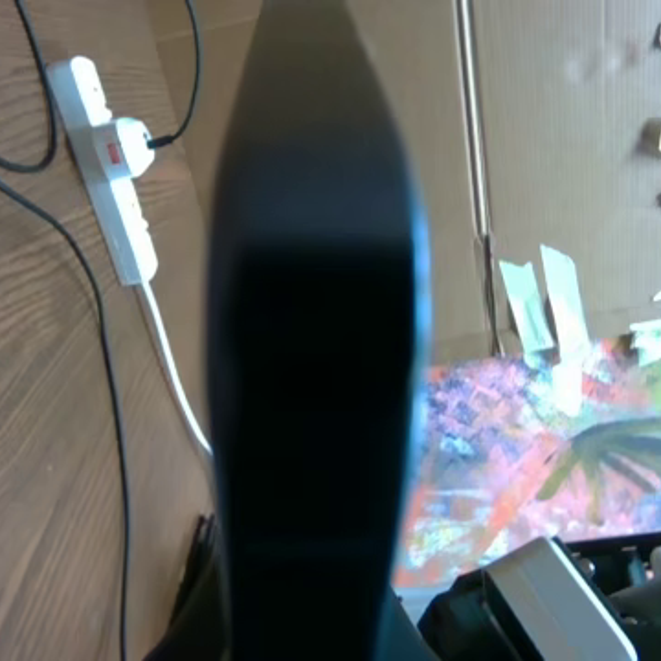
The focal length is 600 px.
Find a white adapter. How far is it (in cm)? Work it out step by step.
Pixel: (109, 140)
Opposite edges: (80, 57), (155, 268)
Size in the image = √((155 - 80)² + (268 - 57)²) = 224 px
Actual size ≈ 20.1 cm
Depth = focal length · actual size / size in the image = 600 · 20.1 / 224 = 53.8 cm
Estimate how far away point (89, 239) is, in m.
0.528
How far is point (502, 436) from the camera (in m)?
1.133
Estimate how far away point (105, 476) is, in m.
0.482
